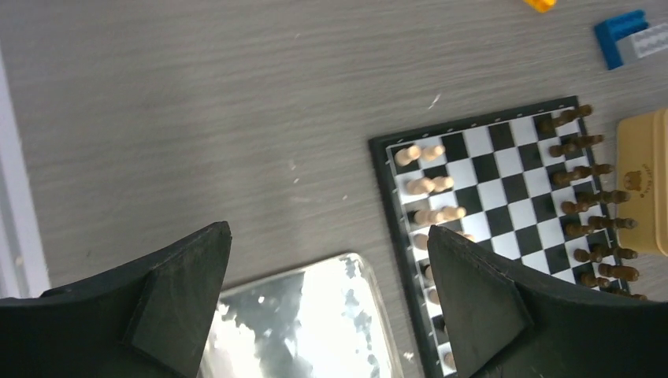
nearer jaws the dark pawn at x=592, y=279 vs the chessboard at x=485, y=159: the chessboard
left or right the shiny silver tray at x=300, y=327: left
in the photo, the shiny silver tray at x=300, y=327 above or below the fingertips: below
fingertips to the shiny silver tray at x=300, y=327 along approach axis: 3 centimetres
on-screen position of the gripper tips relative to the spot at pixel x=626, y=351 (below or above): above
